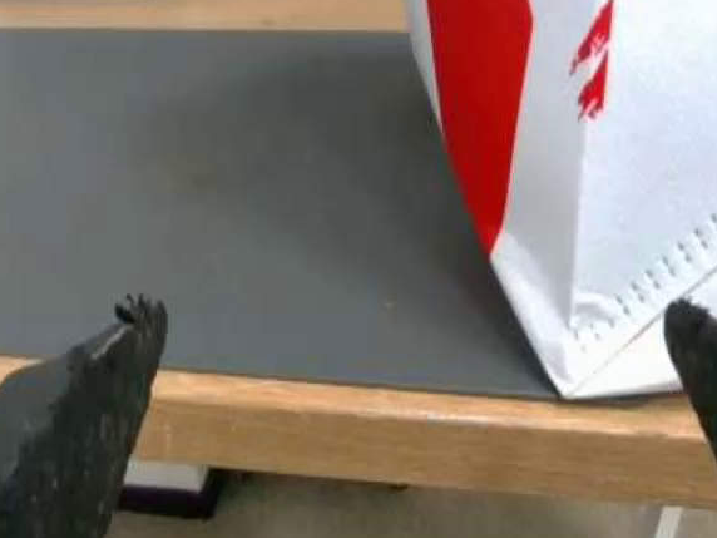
Who is nearer to the camera, the spot at pixel 692,533 or the spot at pixel 666,452? -> the spot at pixel 666,452
What depth would a depth sensor at the camera report for the spot at pixel 75,216? -> approximately 33.6 cm
Estimate depth: the spot at pixel 574,30. -> approximately 18.4 cm
Quick one: the spot at pixel 653,445 nearer the lens than the spot at pixel 258,23? Reply YES or NO. -> YES
Find the distance between the spot at pixel 30,349 and the camera. -> approximately 25.4 cm
